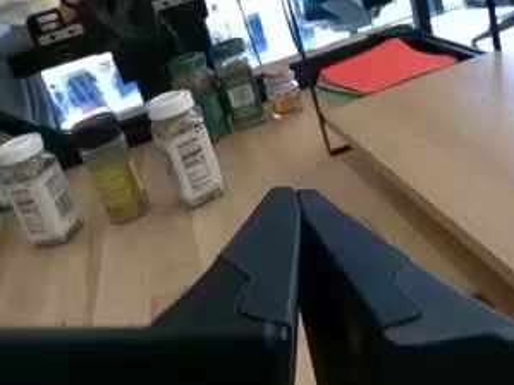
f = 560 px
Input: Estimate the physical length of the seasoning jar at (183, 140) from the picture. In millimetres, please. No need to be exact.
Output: around 111 millimetres
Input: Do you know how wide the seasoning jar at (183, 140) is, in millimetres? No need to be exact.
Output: around 44 millimetres
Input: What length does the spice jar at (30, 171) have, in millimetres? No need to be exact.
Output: around 112 millimetres
